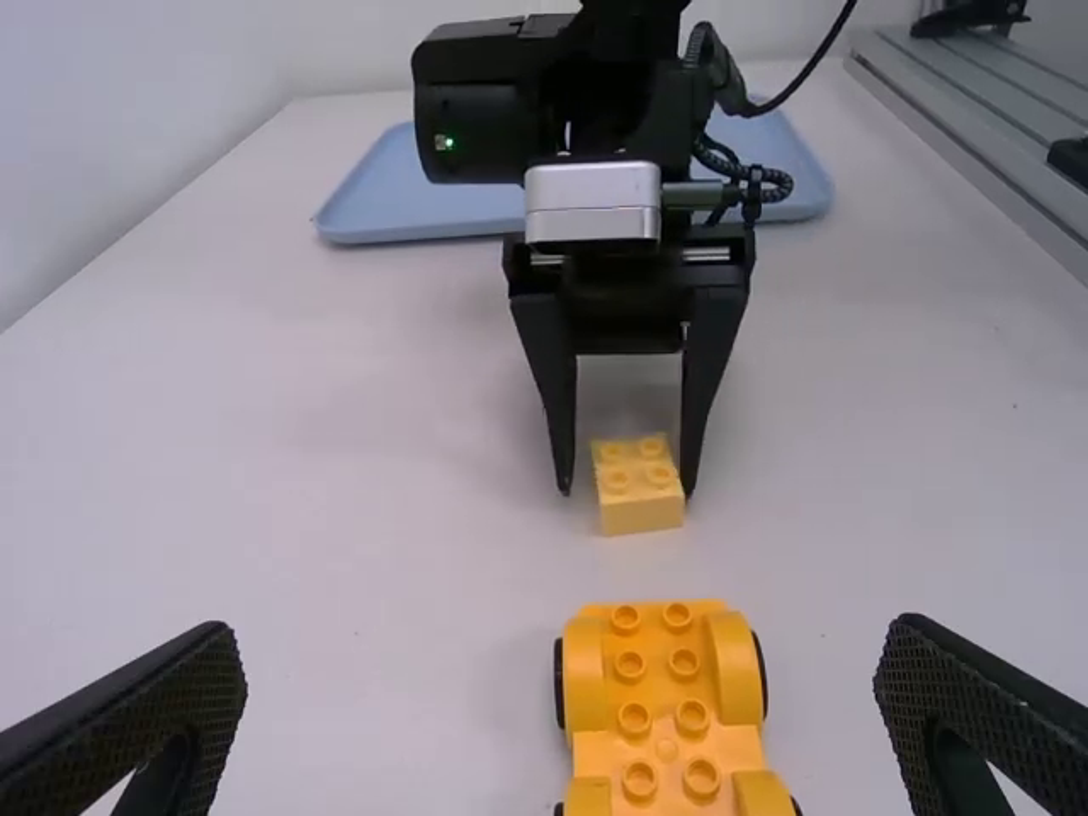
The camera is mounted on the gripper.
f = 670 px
Question: How far is the pale yellow two-by-two brick located at (640, 493) from me, looking through this camera (inches)? Roughly is fine.
Answer: 10

Question: For a 0.7 inches opening, is the pale yellow two-by-two brick located at (640, 493) narrow enough? (yes/no)
Answer: no

